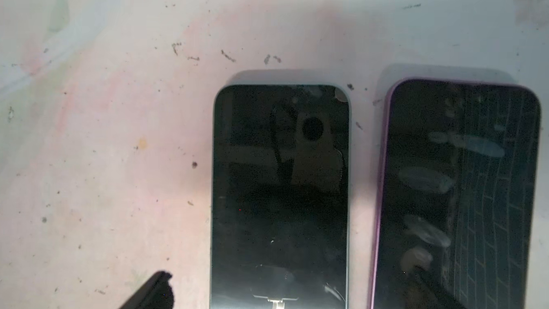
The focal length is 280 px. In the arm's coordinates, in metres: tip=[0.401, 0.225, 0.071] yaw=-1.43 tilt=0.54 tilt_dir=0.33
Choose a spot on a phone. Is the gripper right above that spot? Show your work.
Phone: pixel (278, 280)
Going straight down, the gripper lands at: (291, 236)
Offset right in the picture ≈ -0.007 m
Offset up in the picture ≈ -0.021 m
Picture right, in the arm's axes = (cos(yaw), sin(yaw)) = (cos(-1.43), sin(-1.43)) = (0.140, -0.990)
Picture up, in the arm's axes = (-sin(yaw), cos(yaw)) = (0.990, 0.140)
Move = offset right × picture right + offset up × picture up = -0.007 × (0.140, -0.990) + (-0.021) × (0.990, 0.140) = (-0.022, 0.004) m
New position = tip + move = (0.401, 0.225) + (-0.022, 0.004) = (0.379, 0.229) m
Distance to move = √((-0.022)² + 0.004²) = 0.022 m
Lined up (within 0.02 m)? 0.022 ≥ 0.02, so no
